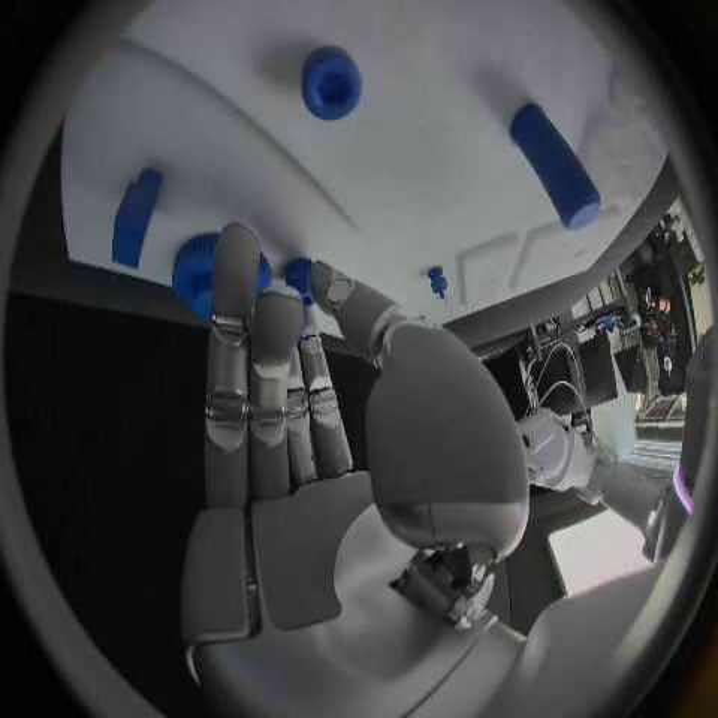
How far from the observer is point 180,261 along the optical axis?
0.263 ft

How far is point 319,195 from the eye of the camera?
0.084 m

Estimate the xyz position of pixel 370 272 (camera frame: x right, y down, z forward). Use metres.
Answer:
(0.013, -0.054, 0.151)

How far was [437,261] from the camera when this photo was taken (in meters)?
0.147

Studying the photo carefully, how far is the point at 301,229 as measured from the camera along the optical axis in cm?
10.0

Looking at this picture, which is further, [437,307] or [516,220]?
[437,307]

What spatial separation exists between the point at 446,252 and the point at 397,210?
62mm

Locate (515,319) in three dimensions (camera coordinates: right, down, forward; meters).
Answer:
(0.393, -0.077, 0.390)

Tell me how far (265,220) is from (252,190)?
0.017 m

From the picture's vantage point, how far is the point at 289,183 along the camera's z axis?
7.4cm

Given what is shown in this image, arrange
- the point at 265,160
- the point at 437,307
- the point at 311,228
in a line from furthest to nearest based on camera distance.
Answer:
the point at 437,307, the point at 311,228, the point at 265,160

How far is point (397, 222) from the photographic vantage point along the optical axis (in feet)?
0.348

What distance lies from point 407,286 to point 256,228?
0.440 ft

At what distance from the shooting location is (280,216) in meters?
0.089

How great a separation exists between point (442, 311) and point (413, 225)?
0.167 meters

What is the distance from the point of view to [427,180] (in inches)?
3.16

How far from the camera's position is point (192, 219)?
0.071 m

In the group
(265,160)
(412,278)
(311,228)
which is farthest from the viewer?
(412,278)

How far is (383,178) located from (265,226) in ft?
0.206

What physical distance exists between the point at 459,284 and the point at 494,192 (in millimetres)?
110

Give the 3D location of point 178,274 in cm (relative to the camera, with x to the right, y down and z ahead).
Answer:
(-9.6, -3.7, 8.2)

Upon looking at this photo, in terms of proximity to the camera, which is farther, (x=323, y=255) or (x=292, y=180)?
(x=323, y=255)

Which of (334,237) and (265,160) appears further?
(334,237)
